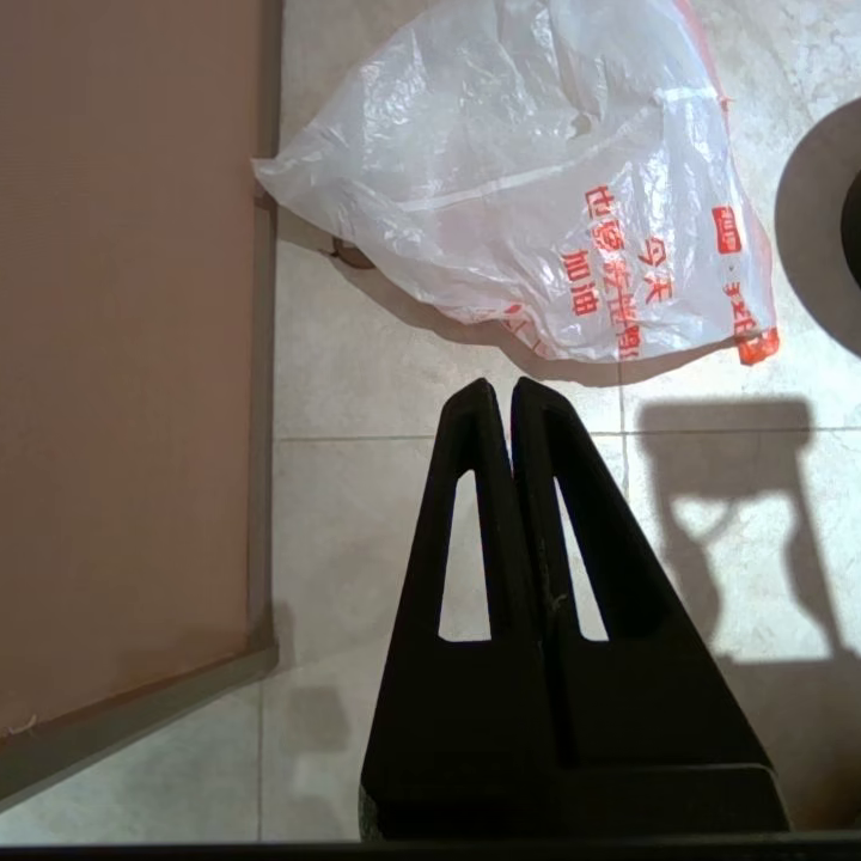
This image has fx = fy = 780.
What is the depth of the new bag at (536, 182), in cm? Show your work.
Real span: about 37.7 cm
Endpoints: (260, 182), (739, 182)
Span in pixels = 739 - 260 = 479 px
Distance = focal length * real span / span in pixels = 780 * 37.7 / 479 = 61.4 cm
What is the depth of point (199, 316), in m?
0.526
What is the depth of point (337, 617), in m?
0.650
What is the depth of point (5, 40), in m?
0.329
